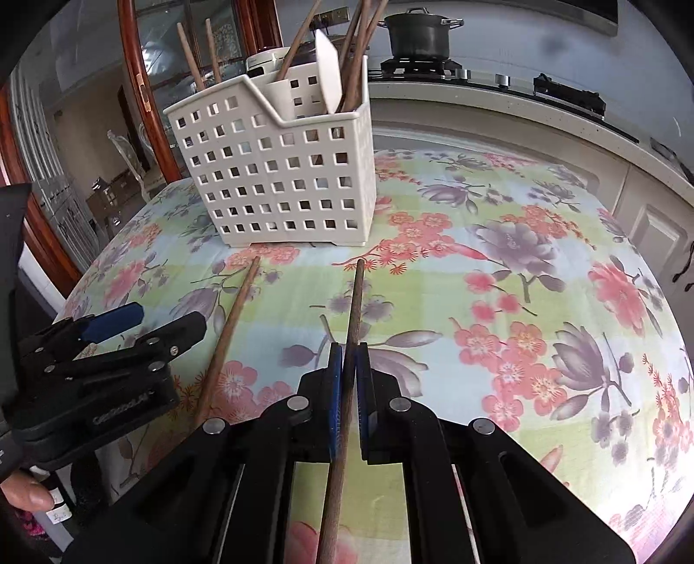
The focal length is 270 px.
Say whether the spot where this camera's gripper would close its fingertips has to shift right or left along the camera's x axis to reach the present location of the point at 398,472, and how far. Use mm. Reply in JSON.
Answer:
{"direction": "right", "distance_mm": 23}

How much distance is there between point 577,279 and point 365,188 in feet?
0.634

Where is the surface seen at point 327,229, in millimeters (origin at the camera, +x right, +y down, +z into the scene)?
(-17, -45, 209)

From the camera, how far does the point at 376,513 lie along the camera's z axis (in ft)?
0.299

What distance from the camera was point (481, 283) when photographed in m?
0.177

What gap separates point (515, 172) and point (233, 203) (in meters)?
0.360

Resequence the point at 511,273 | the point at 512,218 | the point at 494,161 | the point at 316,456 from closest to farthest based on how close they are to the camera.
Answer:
1. the point at 316,456
2. the point at 511,273
3. the point at 512,218
4. the point at 494,161

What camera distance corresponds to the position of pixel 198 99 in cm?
13.1

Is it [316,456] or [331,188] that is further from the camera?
[331,188]

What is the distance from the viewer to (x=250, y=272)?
208mm

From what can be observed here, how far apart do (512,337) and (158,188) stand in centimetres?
283.3

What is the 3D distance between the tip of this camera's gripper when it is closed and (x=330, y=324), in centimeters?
4.5

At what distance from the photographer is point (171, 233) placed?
299mm

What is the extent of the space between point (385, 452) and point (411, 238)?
0.184 meters

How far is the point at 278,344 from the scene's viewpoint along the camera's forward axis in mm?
164

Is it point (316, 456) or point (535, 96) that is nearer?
point (316, 456)

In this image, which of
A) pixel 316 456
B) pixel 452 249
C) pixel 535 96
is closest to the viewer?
pixel 316 456

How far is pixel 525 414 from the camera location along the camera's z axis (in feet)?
0.361

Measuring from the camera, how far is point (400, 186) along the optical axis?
287 mm

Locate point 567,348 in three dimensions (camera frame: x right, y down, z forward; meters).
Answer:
(0.143, 0.040, 0.129)

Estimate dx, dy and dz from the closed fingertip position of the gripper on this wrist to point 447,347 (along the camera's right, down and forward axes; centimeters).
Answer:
(5.7, -0.1, 1.9)

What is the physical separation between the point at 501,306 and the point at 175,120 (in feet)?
0.908

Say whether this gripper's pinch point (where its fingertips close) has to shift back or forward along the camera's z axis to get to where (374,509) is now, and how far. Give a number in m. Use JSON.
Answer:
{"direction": "back", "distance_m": 0.037}

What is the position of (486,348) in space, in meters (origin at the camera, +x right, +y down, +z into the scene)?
(0.082, 0.037, 0.142)

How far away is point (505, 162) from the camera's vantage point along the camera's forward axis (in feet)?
1.079

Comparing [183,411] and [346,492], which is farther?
[183,411]

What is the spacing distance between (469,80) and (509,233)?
1.762 feet
